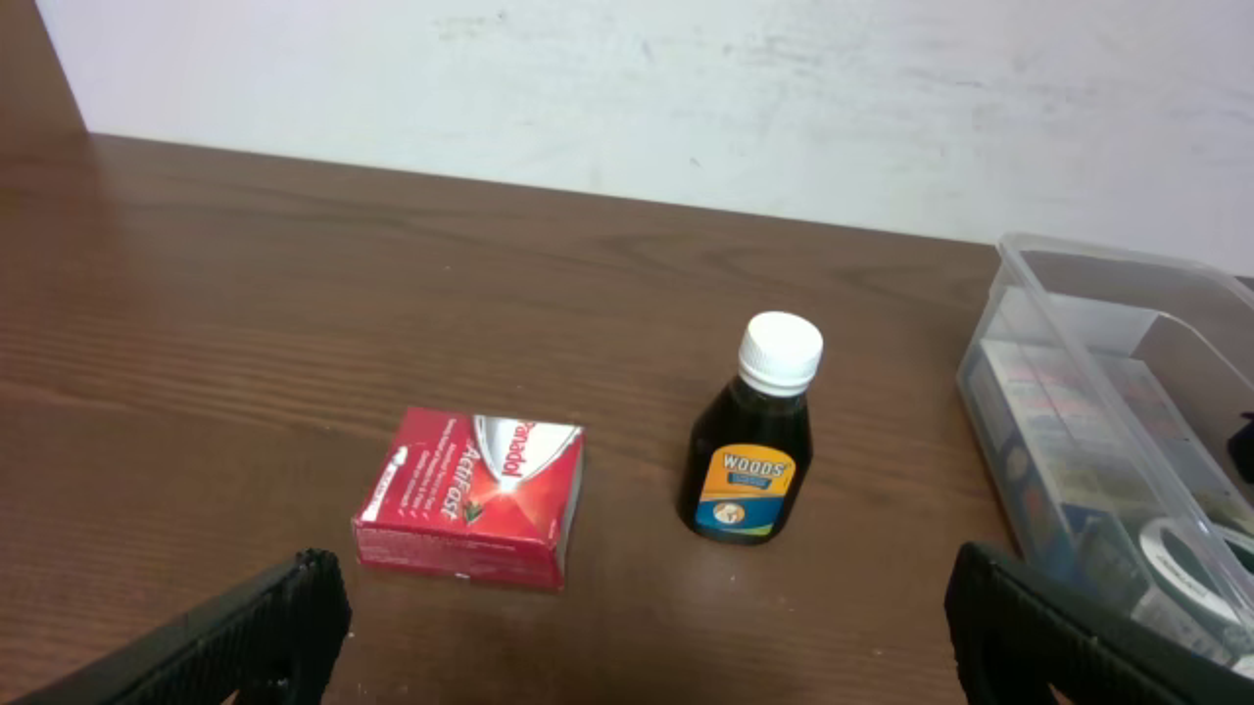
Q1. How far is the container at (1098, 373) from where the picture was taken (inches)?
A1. The container at (1098, 373) sits about 11.1 in away.

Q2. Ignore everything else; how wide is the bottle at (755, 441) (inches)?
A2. 1.8 in

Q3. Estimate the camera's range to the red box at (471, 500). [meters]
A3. The depth is 0.264 m.

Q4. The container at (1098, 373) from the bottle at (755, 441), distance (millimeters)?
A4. ~162 mm

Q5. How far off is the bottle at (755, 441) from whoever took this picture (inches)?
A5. Looks like 10.2 in.

